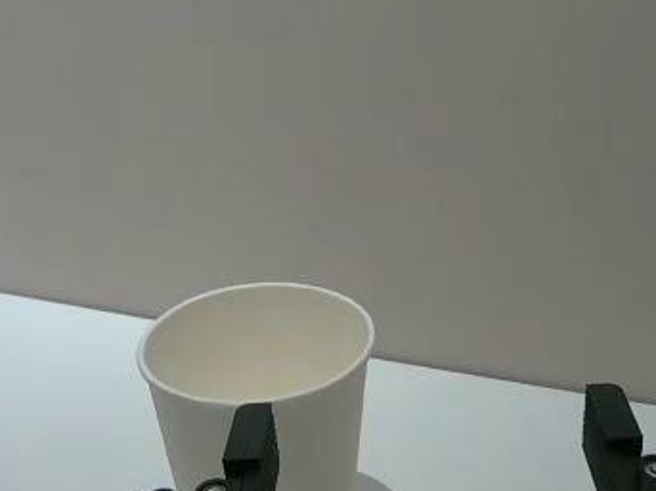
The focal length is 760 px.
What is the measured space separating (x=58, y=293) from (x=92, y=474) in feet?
0.64

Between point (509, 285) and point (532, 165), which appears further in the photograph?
point (509, 285)

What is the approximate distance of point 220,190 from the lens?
0.48m

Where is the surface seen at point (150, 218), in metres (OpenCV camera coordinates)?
(-0.115, -0.018, 0.509)

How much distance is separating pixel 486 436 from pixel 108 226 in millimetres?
286

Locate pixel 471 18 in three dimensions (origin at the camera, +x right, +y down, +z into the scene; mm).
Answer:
(74, -118, 377)

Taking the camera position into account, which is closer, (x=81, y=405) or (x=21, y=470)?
(x=21, y=470)

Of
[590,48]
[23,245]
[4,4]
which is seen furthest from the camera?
[23,245]

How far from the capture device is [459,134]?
1.328ft

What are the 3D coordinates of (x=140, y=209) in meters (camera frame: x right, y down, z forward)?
(-0.121, -0.025, 0.509)

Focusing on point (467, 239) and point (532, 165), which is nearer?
point (532, 165)

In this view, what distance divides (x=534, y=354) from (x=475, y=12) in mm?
201

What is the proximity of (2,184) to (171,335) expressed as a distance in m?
0.30

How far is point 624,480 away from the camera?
142 millimetres

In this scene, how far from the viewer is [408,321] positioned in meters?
0.46

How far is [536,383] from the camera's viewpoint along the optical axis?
0.45 metres

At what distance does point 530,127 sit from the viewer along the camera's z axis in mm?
388

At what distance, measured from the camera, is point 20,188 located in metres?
0.54

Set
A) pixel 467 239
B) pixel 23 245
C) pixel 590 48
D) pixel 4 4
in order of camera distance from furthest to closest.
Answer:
pixel 23 245
pixel 4 4
pixel 467 239
pixel 590 48

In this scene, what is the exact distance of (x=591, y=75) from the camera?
36.5cm

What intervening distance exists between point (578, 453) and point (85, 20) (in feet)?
1.25

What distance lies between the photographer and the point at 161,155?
0.49 m

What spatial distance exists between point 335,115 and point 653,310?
0.684 feet
